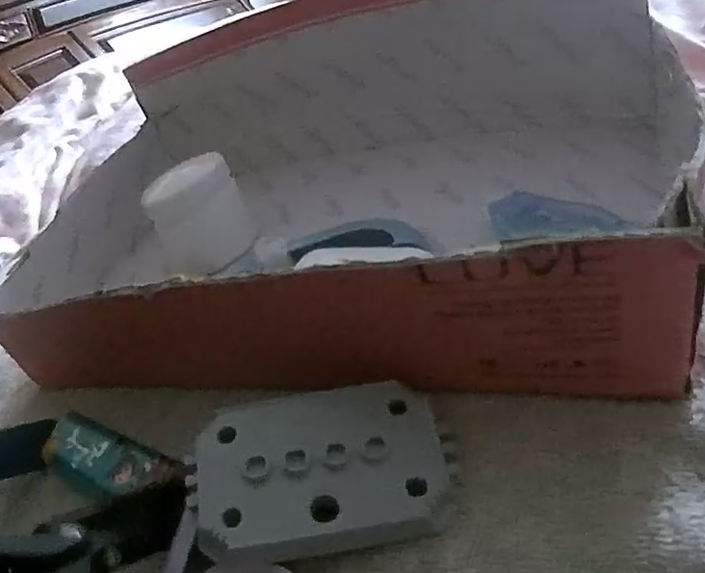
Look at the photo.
[request] I want to know how far the spot at [171, 245] is from the camera. Measure in inches.
[reply] 10.0 inches
[request] The spot at [267, 464] is less than 10 inches from camera, true? (yes/no)
[reply] yes
[request] the spot at [135, 481] vs the spot at [554, 167], which is further away
[reply] the spot at [554, 167]
